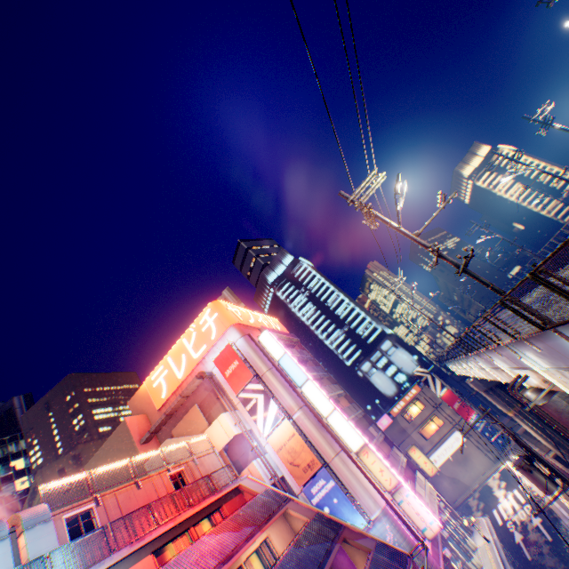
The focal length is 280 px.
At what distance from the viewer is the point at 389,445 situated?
34.1 metres

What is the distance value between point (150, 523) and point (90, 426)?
4701cm

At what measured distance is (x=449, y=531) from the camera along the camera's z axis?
83.9 ft

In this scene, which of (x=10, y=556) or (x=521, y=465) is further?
(x=521, y=465)

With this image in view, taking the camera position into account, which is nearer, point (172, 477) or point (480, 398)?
point (172, 477)

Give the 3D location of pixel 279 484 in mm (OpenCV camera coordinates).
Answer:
(-377, 15369, 21906)

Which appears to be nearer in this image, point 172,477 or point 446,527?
point 172,477

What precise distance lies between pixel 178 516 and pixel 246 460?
35.3 ft

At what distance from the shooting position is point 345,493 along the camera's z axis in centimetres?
2083

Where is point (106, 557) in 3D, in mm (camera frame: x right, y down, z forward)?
(-7979, 12237, 12734)

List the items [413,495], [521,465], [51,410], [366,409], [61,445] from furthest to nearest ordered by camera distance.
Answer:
[366,409] > [51,410] > [61,445] > [413,495] > [521,465]

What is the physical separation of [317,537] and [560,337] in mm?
16594

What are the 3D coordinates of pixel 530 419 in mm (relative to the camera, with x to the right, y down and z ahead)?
(24599, 13478, 28469)

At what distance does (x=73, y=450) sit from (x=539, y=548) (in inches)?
2427

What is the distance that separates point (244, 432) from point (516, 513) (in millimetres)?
26340

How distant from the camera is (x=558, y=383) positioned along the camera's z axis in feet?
33.8

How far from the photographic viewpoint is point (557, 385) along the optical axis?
33.9ft

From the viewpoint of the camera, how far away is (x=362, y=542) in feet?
54.1

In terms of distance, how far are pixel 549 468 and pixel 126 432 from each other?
33.7 metres

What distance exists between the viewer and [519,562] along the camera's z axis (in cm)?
2158

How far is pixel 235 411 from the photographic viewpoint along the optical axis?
84.1 ft

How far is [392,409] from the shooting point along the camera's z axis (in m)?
43.8

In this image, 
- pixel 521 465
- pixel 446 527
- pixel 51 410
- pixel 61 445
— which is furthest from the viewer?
pixel 51 410
